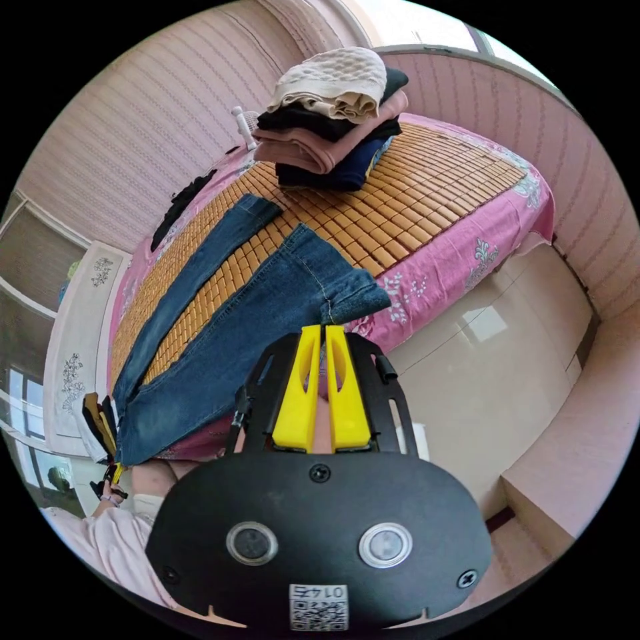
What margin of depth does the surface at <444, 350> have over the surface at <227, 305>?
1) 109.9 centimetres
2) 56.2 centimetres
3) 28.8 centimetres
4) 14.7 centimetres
3)
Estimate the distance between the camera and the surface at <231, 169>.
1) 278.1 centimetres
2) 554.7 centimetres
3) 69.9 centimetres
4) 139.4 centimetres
3)
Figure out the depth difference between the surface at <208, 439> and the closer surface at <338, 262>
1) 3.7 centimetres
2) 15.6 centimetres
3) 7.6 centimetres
3)
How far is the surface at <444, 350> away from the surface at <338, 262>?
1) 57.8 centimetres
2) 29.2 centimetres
1)
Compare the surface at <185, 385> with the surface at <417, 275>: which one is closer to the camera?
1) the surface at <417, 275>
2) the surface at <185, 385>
1)
